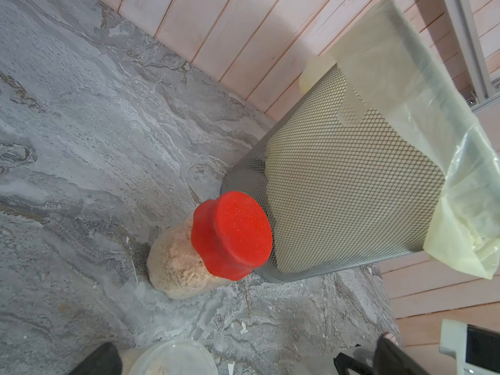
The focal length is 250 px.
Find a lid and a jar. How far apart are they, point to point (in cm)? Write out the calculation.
Lid: pixel (230, 229), depth ≈ 19.7 cm
Jar: pixel (205, 253), depth ≈ 19.9 cm
Offset across the image ≈ 2.6 cm
Depth offset = 19.9 − 19.7 = 0.2 cm
Total distance = √(offset across the image² + depth offset²) = √(2.6² + 0.2²) = 2.6 cm
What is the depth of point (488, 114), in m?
0.655
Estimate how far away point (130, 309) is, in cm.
24.8
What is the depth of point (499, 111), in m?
0.640
